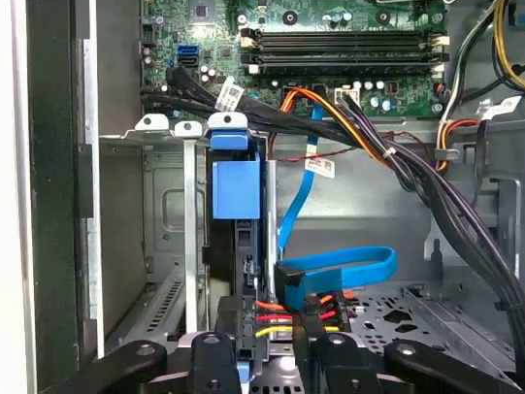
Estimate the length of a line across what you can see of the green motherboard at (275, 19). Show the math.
Real size ≈ 24.6 cm
Opposite edges: (142, 17), (445, 23)
Size in pixels = sqrt((445 - 142)^2 + (23 - 17)^2) = 303 px
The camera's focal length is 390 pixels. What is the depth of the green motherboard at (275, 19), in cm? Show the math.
Distance from the camera = focal length * real size / size in pixels = 390 * 24.6 / 303 = 31.7 cm
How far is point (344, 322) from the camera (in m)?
0.19
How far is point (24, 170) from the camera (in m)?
0.34
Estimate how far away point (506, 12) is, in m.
0.32
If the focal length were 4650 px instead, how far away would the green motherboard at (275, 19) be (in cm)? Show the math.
Distance from the camera = focal length * real size / size in pixels = 4650 * 24.6 / 303 = 377.5 cm
